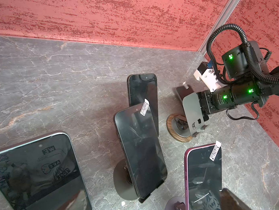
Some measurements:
end effector approach distance the phone stand at (193, 110) (centimetres)	28.1
the phone stand at (193, 110) L/R of the gripper	right
